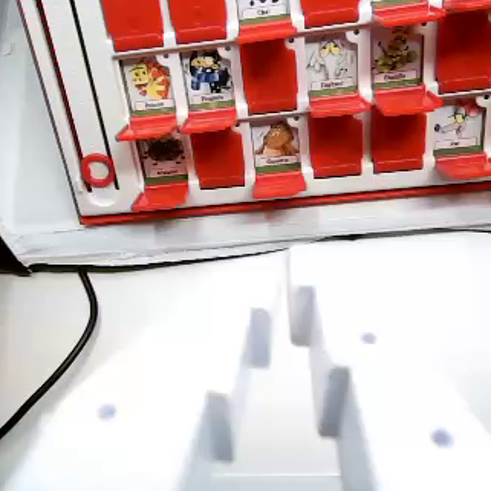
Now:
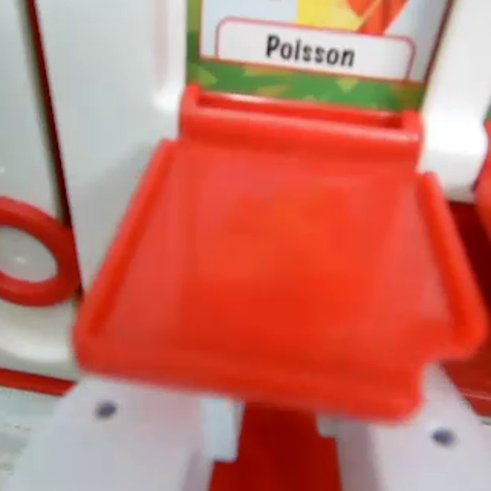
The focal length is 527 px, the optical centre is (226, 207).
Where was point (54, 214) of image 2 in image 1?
[106, 155]
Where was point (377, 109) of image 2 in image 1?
[171, 113]
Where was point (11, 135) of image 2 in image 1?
[95, 136]
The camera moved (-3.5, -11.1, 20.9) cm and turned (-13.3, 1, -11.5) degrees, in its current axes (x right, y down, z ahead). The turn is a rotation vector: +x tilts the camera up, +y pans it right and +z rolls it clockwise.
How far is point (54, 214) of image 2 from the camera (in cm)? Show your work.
Same point in image 1: (106, 155)
Lens distortion: small
With the camera's turn undone = (106, 155) rotated by (13.3, -1, 11.5) degrees = (115, 1)
Parallax in y = 1 − 214 = -213 px
Pixels from centre = 1 − 207 = -206 px
Depth = (focal length × move down − pixels from centre × move ahead) ÷ parallax = (527 × (-11.1) − (-206) × 20.9) ÷ (-213) = (-5849.7 − (-4305.4)) ÷ (-213) = -1544.3 ÷ (-213) = 7.3 cm
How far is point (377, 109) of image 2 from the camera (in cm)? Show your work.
Same point in image 1: (171, 113)
Lens distortion: small
With the camera's turn undone = (171, 113) rotated by (13.3, -1, 11.5) degrees = (192, -32)
Parallax in x = 192 − 377 = -185 px
Pixels from centre = 192 − 226 = -34 px
Depth = (focal length × move right − pixels from centre × move ahead) ÷ parallax = (527 × (-3.5) − (-34) × 20.9) ÷ (-185) = (-1844.5 − (-710.6)) ÷ (-185) = -1133.9 ÷ (-185) = 6.1 cm
